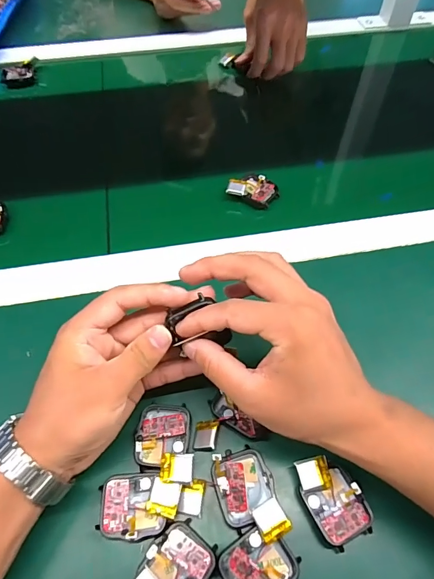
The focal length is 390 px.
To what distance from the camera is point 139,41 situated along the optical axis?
2.092 ft

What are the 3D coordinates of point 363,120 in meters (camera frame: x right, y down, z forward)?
(0.293, -0.337, 0.772)

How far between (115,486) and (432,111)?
74.8 centimetres

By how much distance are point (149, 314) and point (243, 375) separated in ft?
0.247

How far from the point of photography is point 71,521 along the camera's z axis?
0.835 ft

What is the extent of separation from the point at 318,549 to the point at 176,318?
0.585ft

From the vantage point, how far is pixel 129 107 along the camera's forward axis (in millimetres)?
1300

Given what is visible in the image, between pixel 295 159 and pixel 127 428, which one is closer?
pixel 127 428

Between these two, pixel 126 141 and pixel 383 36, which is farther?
pixel 126 141

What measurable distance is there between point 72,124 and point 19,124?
16.4 centimetres

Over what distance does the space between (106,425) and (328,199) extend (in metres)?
0.855

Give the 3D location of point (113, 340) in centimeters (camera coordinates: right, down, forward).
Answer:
(-7.0, 3.4, 26.1)

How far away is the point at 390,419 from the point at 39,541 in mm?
231

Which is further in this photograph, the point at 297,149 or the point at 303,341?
the point at 297,149

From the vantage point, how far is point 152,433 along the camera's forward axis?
0.281 meters

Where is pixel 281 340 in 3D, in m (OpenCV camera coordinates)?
(0.035, 0.028, 0.214)

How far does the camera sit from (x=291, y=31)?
49.6cm

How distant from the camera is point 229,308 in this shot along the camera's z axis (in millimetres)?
228

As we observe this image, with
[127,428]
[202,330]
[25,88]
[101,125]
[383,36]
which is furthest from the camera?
[101,125]

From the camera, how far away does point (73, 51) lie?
1.965ft

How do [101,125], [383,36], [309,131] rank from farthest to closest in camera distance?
1. [101,125]
2. [309,131]
3. [383,36]

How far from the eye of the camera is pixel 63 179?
4.657 feet

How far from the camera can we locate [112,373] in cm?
23.6
